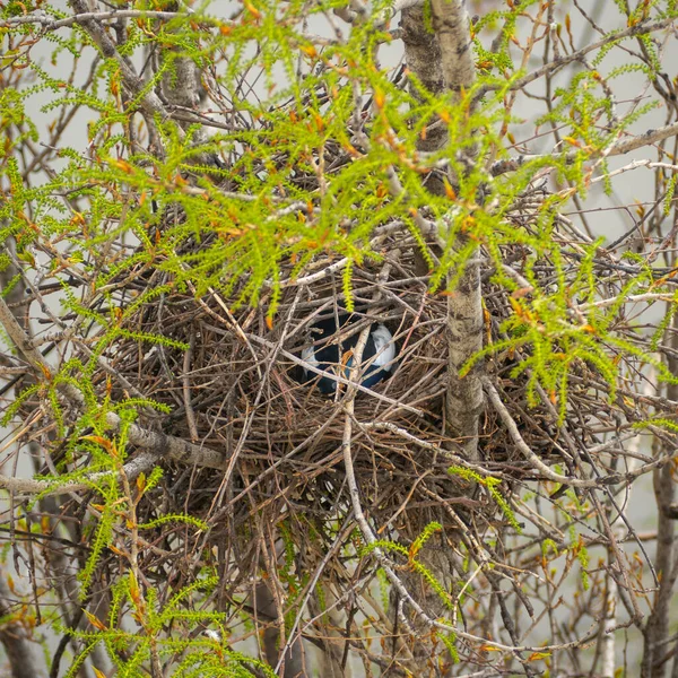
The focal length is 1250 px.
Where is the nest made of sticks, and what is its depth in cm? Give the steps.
Position in the image: (306, 422)
Endpoints: (120, 391), (598, 418)
Span in the image = √((598 - 120)² + (418 - 391)²) = 479 px
Actual span ≈ 50.1 cm
Depth = focal length × actual span / span in the image = 1250 × 50.1 / 479 = 130.7 cm
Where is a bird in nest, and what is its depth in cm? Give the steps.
Position in the image: (342, 353)
Endpoints: (302, 356), (394, 350)
Span in the image = √((394 - 302)² + (356 - 350)²) = 92 px
Actual span ≈ 10.0 cm
Depth = focal length × actual span / span in the image = 1250 × 10.0 / 92 = 135.9 cm
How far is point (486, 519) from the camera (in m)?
1.310
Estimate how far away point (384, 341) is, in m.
1.361
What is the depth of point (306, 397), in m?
1.298
